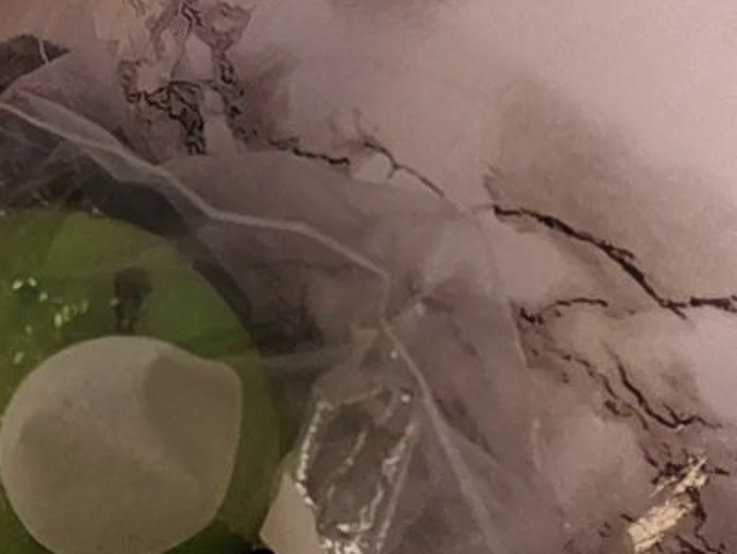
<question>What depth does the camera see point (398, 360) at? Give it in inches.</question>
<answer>4.4 inches.</answer>
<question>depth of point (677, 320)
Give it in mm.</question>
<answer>86 millimeters.</answer>
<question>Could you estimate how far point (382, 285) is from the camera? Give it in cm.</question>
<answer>11.8 centimeters.</answer>
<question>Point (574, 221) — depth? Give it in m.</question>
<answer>0.099 meters.</answer>
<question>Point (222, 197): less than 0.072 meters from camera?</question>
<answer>No.</answer>
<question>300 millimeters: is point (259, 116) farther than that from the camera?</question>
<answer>No.</answer>
